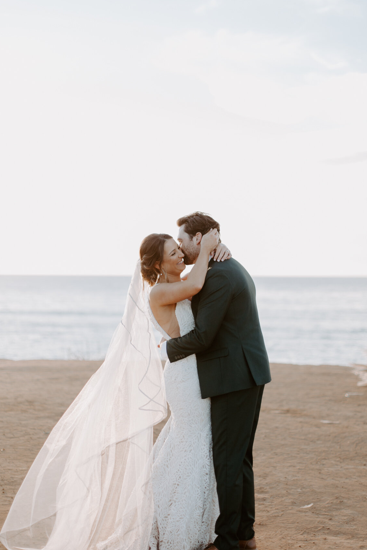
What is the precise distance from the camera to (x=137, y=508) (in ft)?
11.7

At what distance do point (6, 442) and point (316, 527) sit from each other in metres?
3.78

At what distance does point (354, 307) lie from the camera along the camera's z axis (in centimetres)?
5748

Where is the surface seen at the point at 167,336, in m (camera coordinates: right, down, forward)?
(-0.12, 0.45, 3.94)

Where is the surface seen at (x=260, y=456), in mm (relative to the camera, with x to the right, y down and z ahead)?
(896, 2121, 6275)

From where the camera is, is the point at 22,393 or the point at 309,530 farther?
the point at 22,393

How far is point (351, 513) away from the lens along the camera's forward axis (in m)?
4.63

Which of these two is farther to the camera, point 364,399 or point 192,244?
point 364,399

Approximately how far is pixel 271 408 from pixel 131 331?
5384mm

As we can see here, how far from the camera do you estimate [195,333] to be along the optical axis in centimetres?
360

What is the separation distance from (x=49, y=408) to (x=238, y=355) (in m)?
5.47

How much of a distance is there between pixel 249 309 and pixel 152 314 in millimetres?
705

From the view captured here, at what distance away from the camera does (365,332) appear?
3424cm

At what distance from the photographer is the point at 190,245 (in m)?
3.87

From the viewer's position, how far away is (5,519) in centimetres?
375

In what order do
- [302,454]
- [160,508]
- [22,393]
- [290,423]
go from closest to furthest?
[160,508]
[302,454]
[290,423]
[22,393]

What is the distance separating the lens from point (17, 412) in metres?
7.91

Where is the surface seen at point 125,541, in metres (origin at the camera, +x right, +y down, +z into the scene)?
(-0.38, 1.76, 3.52)

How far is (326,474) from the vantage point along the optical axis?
5667mm

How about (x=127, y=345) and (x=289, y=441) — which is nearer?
(x=127, y=345)

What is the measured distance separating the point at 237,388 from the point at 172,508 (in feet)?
3.06

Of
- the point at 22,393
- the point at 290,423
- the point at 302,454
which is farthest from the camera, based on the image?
the point at 22,393

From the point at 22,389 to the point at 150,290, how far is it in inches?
259
